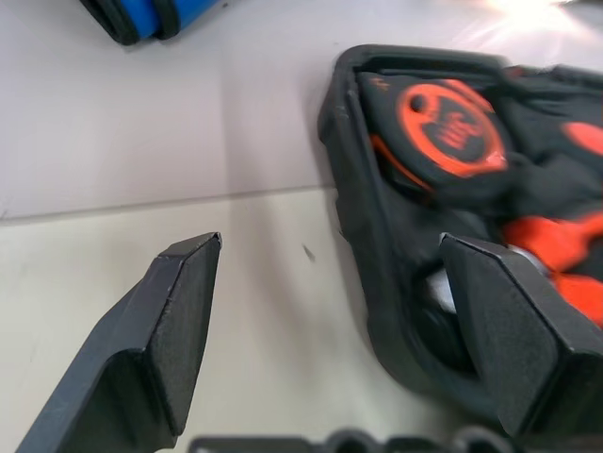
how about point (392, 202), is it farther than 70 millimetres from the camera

yes

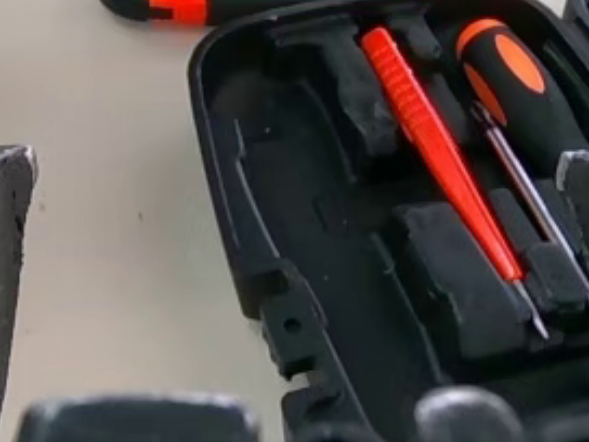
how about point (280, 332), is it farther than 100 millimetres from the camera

yes

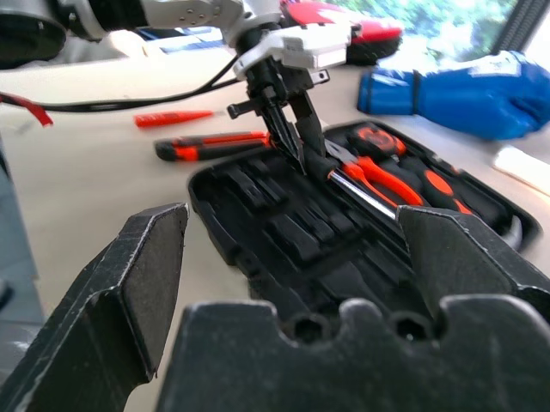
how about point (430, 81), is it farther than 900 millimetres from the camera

no

